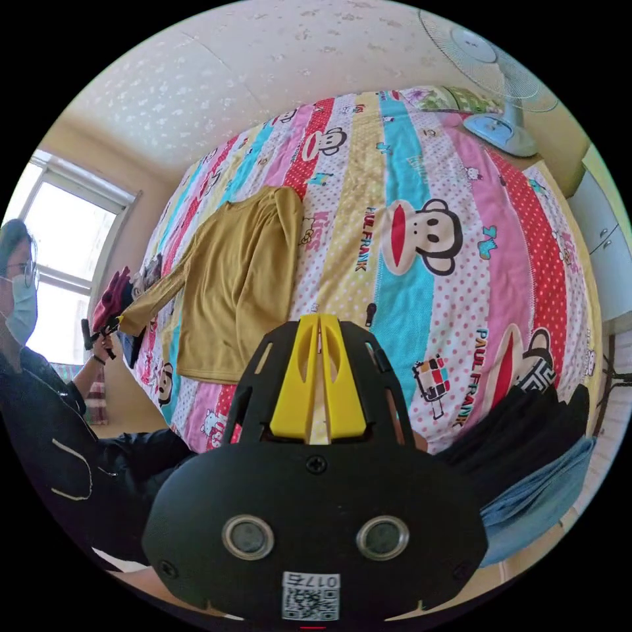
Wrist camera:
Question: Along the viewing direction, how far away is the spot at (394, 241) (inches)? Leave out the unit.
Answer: 12.3

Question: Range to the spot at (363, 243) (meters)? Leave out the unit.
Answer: 0.334

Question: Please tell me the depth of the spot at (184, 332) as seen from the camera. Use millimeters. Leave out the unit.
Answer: 501

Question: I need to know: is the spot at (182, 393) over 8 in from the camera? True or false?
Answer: True.

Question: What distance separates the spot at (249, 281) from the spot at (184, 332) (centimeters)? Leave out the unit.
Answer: 31.1

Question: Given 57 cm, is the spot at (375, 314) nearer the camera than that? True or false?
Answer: True.

